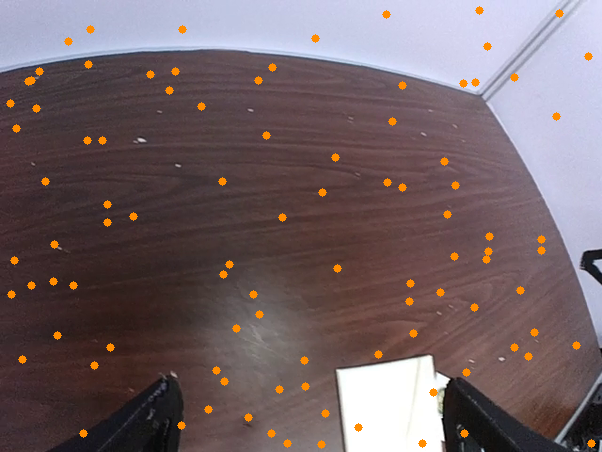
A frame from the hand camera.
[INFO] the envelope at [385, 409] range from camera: 0.265 m
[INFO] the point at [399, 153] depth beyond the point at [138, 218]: 0.163 m
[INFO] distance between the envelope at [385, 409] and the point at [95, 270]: 0.294 m
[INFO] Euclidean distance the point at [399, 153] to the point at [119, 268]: 0.377 m
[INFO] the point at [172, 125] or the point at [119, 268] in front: the point at [119, 268]
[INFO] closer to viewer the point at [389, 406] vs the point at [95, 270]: the point at [95, 270]
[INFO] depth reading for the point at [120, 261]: 0.243 m
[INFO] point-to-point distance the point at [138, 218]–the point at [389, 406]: 0.296 m
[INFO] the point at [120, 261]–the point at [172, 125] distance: 0.165 m
